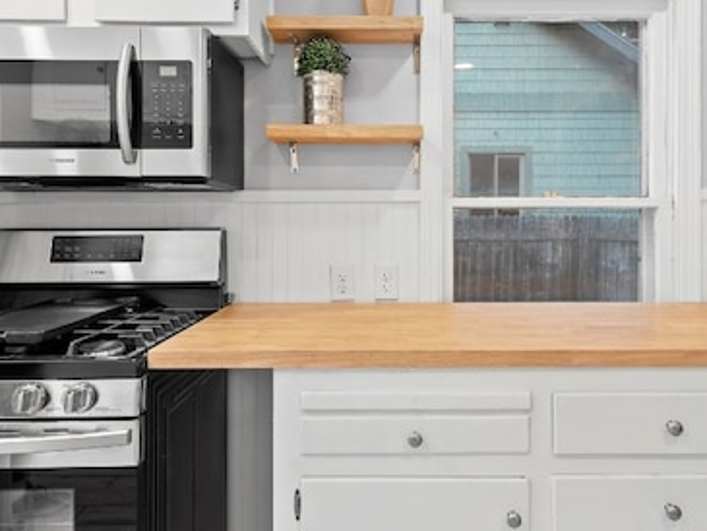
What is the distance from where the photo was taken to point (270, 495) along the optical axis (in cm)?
262

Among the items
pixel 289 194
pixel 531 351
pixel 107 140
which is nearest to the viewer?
pixel 531 351

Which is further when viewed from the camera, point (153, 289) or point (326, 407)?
point (153, 289)

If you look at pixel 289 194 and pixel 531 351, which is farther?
pixel 289 194

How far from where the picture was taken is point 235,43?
2251mm

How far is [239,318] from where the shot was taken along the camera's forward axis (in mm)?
2271

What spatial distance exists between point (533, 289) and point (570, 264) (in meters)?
0.14

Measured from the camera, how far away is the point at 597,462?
1688 millimetres

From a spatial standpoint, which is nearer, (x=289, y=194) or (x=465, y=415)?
(x=465, y=415)

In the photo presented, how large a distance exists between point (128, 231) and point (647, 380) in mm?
1524

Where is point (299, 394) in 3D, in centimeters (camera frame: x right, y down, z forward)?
(-11, 26, 172)

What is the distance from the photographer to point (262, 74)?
2.57 m

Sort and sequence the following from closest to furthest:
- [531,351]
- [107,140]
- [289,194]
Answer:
[531,351] < [107,140] < [289,194]

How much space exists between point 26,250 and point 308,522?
126 cm

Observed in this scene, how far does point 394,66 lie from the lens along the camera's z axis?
2574 millimetres

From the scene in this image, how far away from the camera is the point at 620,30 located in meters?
2.67

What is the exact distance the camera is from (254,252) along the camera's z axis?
2.59m

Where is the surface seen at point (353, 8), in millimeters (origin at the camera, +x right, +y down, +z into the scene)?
(1, -778, 2553)

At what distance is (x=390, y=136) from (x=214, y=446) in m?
0.99

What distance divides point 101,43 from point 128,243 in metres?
0.61

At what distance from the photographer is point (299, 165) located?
8.49ft

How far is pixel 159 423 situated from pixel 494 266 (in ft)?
4.22

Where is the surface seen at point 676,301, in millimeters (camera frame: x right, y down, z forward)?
(992, 110, 2565)
